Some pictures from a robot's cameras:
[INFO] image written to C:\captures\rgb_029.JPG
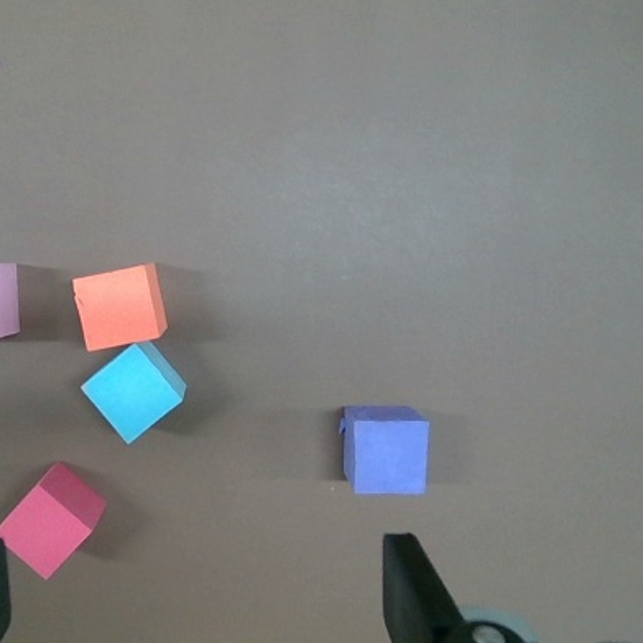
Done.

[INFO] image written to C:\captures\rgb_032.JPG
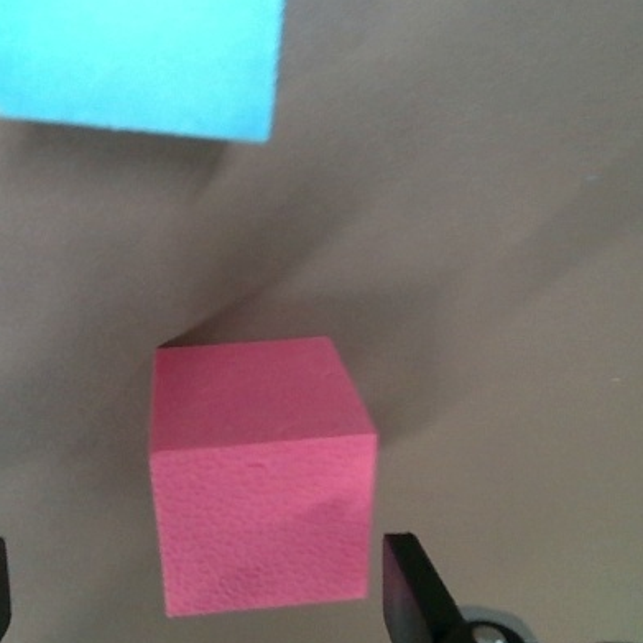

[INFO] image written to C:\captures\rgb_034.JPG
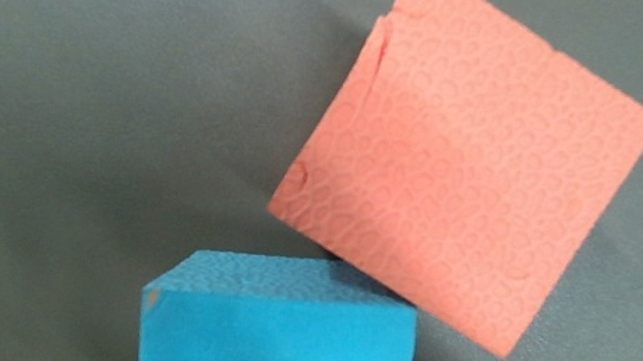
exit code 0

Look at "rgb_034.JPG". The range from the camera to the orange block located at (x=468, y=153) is 10.9 centimetres.
